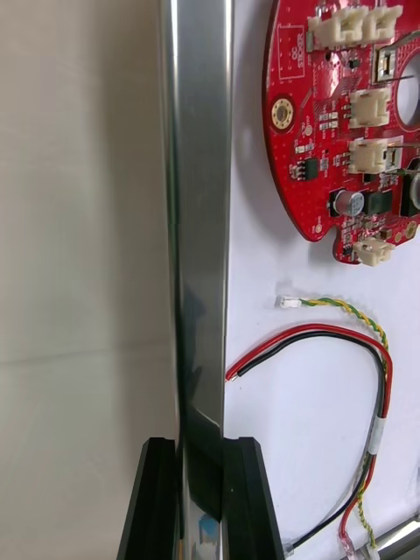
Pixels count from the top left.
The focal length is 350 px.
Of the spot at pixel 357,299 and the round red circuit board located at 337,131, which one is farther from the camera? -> The spot at pixel 357,299
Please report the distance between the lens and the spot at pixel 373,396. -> ~0.195 m
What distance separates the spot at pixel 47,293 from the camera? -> ~0.124 m
